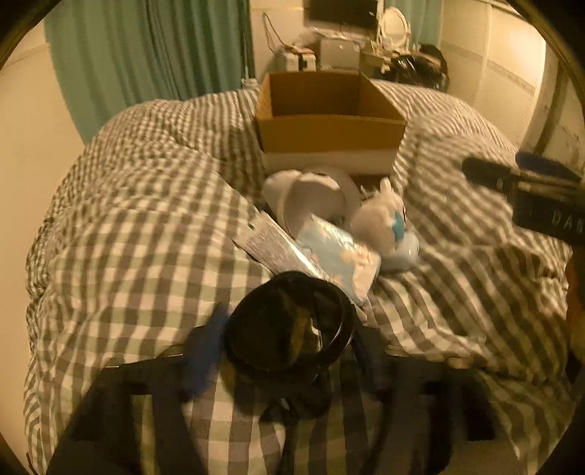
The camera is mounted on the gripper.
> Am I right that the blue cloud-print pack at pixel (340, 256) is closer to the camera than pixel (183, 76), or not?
yes
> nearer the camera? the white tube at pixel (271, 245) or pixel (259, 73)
white tube at pixel (271, 245)
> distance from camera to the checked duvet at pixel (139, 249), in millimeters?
136
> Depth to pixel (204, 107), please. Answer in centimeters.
46.1
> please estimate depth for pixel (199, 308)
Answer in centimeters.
12.7
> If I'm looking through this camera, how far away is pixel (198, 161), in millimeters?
283
